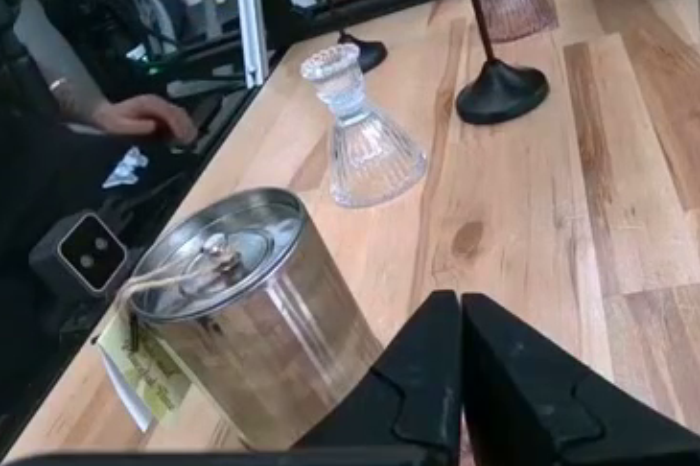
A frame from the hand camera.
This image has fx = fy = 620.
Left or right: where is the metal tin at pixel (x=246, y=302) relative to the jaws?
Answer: left
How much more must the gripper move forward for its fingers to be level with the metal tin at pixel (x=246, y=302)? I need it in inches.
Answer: 3.8 inches
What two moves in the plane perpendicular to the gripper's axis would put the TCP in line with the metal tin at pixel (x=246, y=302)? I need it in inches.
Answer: 2.7 inches left; 2.0 inches down
